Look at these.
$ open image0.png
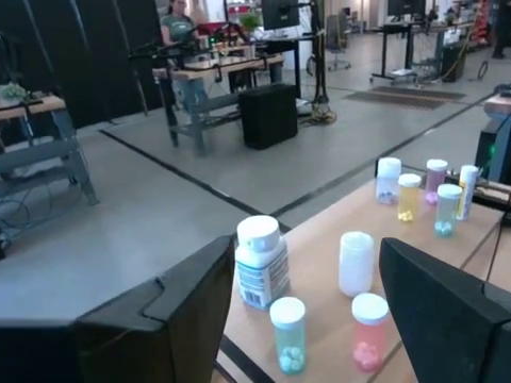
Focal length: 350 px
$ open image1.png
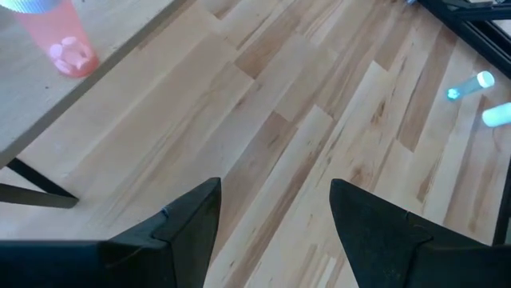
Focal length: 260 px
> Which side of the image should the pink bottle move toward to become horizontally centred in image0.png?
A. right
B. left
B. left
